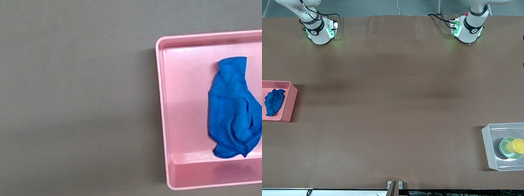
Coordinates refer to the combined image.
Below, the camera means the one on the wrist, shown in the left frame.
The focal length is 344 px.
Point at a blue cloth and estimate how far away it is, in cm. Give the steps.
Location: (235, 119)
Edge pixels: (241, 56), (241, 154)
Size in pixels = 154 - 56 = 98 px
Physical size ≈ 17.4 cm
Distance from the camera = focal length × physical size / size in pixels = 344 × 17.4 / 98 = 61.1 cm
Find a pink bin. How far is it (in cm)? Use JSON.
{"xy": [173, 128], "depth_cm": 63.5}
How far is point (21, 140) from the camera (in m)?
0.635
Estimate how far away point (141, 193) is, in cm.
65.6
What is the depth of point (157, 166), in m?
0.646
